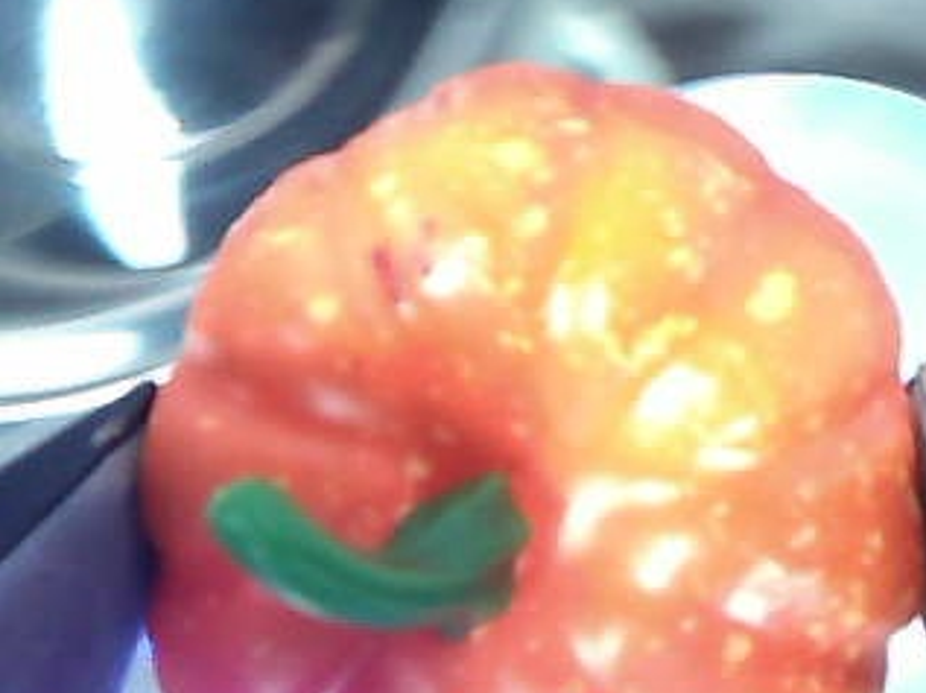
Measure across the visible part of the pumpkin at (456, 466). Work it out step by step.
Actual size: about 6.7 cm
Opposite edges: (147, 466), (912, 466)
Size in pixels = 912 - 147 = 765 px
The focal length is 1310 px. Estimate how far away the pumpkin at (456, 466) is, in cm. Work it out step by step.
Distance = focal length * actual size / size in pixels = 1310 * 6.7 / 765 = 11.5 cm
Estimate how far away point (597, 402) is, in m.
0.109
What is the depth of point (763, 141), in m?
0.369
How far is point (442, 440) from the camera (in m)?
0.110
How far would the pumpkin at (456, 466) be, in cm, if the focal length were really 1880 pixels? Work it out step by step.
Distance = focal length * actual size / size in pixels = 1880 * 6.7 / 765 = 16.5 cm
